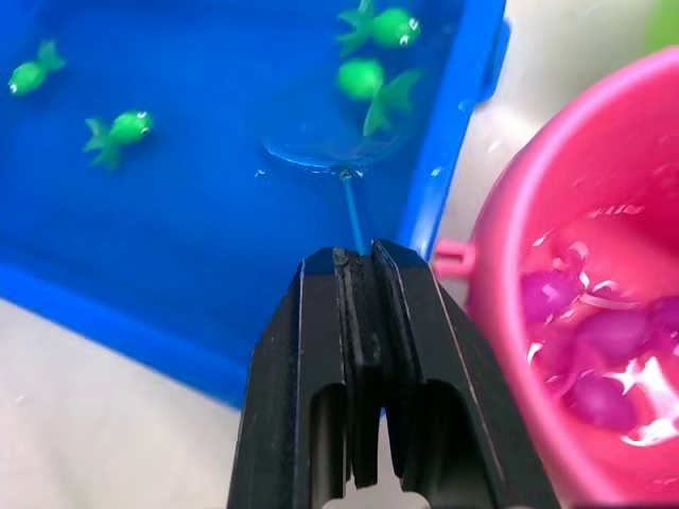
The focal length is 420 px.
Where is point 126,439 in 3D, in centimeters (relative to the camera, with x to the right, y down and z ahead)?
(-9.6, 8.5, 18.4)

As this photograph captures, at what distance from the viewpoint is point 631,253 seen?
0.497ft

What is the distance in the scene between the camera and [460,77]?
12.3 centimetres

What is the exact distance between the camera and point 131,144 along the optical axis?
0.20 m

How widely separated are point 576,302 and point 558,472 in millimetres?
89

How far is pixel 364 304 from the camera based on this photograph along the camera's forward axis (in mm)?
72

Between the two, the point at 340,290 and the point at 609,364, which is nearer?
the point at 340,290

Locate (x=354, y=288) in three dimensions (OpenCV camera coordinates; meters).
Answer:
(0.003, 0.007, 0.075)

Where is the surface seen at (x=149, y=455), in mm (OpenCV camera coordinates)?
(-84, 90, 180)

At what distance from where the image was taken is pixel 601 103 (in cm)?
9.9

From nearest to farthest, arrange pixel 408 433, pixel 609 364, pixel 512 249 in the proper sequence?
pixel 408 433 → pixel 512 249 → pixel 609 364

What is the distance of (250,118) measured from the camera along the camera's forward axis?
19.2 centimetres

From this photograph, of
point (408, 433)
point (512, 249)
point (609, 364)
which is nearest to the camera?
point (408, 433)

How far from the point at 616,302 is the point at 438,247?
0.308ft

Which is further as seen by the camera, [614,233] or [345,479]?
[614,233]

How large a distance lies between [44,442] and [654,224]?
0.28 meters

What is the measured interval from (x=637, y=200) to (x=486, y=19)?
8.5cm

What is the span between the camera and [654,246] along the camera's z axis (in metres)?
0.15

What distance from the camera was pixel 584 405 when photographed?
0.448 feet

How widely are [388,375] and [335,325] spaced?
1.1 cm

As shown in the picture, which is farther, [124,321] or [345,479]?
[124,321]

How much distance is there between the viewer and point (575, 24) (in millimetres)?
201
